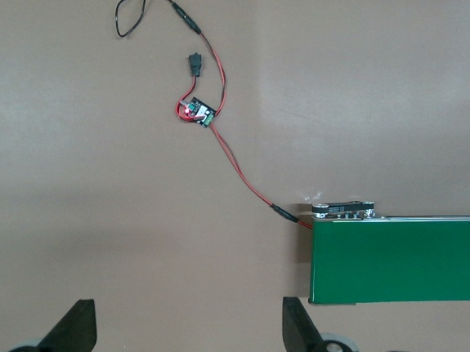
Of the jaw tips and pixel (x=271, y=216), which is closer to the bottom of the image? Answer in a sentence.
The jaw tips are closer to the bottom edge than pixel (x=271, y=216).
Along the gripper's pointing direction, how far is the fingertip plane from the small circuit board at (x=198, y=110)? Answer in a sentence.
The small circuit board at (x=198, y=110) is 16.3 inches ahead.
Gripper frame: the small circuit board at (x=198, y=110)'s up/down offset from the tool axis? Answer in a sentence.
Jog 6.3 inches up.
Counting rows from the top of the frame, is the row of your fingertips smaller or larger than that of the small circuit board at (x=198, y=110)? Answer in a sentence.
The row number is larger for the fingertips.
